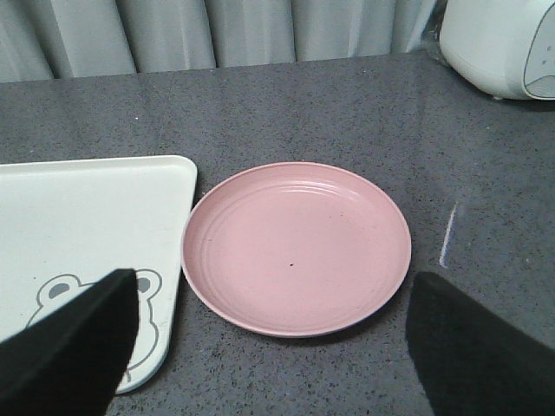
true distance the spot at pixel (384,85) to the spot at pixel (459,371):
57.7 centimetres
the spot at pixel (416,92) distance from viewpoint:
60.3 centimetres
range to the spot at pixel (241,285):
36.0 centimetres
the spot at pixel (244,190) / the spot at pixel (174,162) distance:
10.5 centimetres
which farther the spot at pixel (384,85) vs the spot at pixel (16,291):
the spot at pixel (384,85)
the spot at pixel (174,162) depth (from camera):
48.7 centimetres
